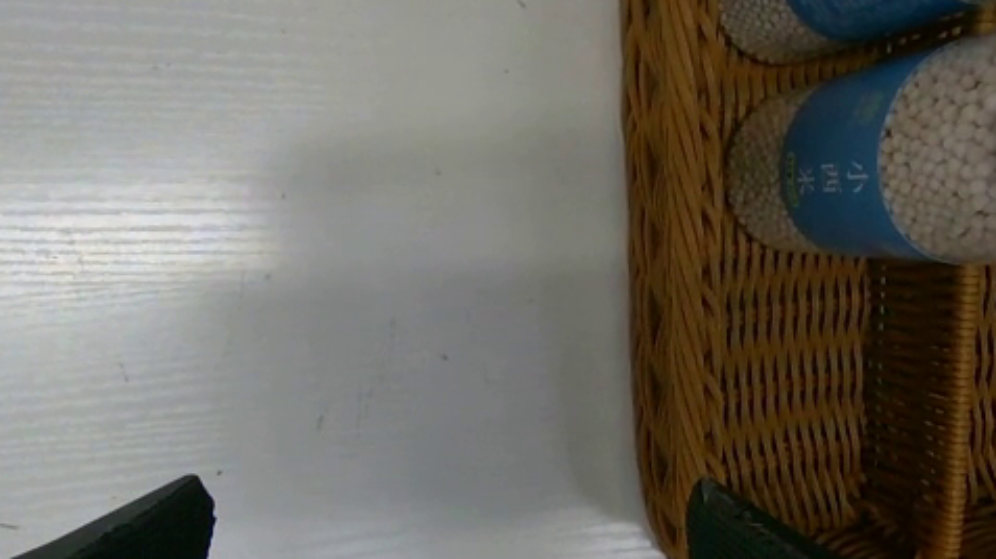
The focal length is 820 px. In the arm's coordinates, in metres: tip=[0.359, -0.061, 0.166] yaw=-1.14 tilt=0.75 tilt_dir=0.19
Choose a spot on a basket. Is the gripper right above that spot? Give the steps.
Basket: pixel (938, 420)
Going straight down, the gripper lands at: (369, 378)
Error right in the picture ~ 0.197 m
Error up in the picture ~ -0.012 m
Picture right, in the arm's axes = (cos(yaw), sin(yaw)) = (cos(-1.14), sin(-1.14)) = (0.418, -0.909)
Picture up, in the arm's axes = (-sin(yaw), cos(yaw)) = (0.909, 0.418)
Move = error right * picture right + error up * picture up = 0.197 * (0.418, -0.909) + (-0.012) * (0.909, 0.418) = (0.071, -0.184) m
New position = tip + move = (0.359, -0.061) + (0.071, -0.184) = (0.430, -0.245) m
Distance to move = sqrt(0.071**2 + (-0.184)**2) = 0.197 m
Lined up (within 0.02 m)? 0.197 >= 0.02, so no
